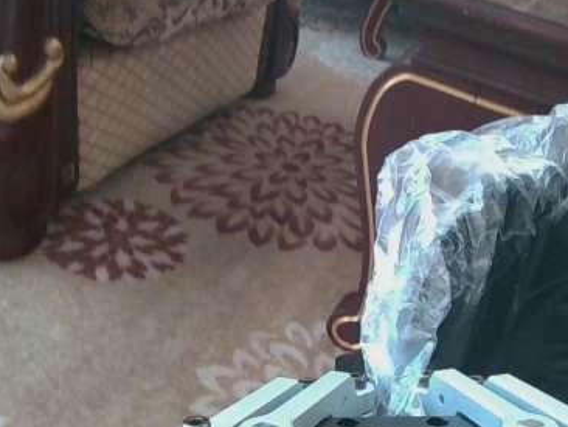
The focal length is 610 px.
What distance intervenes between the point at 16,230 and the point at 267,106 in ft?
2.569

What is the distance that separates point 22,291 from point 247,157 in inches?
22.01

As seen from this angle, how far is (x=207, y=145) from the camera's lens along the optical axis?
130.6 cm

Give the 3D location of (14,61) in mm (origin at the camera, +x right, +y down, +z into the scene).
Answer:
(-311, -177, 748)

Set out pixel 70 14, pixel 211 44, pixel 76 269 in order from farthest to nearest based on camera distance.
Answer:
pixel 211 44, pixel 76 269, pixel 70 14

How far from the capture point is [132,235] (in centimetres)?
100.9

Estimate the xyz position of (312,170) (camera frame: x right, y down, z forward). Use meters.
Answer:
(0.063, -0.091, 1.299)

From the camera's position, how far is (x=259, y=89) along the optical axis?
1519 millimetres

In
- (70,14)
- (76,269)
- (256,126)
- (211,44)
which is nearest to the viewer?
(70,14)

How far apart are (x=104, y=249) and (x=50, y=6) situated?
364 millimetres

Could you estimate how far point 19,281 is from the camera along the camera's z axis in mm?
877

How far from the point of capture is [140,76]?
3.341 feet

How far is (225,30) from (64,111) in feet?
1.484

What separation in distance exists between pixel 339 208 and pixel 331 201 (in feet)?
0.102

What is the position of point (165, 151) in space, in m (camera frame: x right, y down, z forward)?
(-0.232, -0.122, 1.247)

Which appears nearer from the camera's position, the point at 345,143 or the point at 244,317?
the point at 244,317

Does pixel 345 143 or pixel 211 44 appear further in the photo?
pixel 345 143

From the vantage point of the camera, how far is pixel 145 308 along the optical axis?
0.873 meters

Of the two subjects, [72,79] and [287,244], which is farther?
[287,244]

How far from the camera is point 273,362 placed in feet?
2.709

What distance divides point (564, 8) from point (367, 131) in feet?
0.809

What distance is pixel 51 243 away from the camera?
95.6 centimetres

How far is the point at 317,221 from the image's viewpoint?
113.5 centimetres
